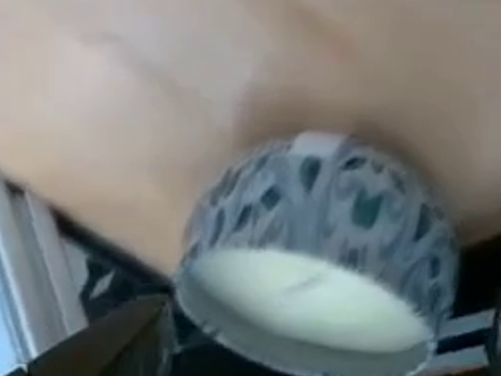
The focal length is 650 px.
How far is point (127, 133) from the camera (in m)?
0.160
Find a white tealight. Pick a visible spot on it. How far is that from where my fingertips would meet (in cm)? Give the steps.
Where the fingertips would meet: at (328, 314), depth ~ 10.9 cm
White tealight: at (311, 256), depth ~ 11.4 cm
Ahead = object depth - fingertip depth = 11.4 - 10.9 = 0.5 cm
Right of the fingertips ~ -0.2 cm
Down from the fingertips ~ -0.9 cm
Total distance = sqrt(ahead**2 + right**2 + down**2) = sqrt(0.5**2 + (-0.2)**2 + (-0.9)**2) = 1.0 cm
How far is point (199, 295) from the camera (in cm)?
14.4
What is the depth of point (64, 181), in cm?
18.9
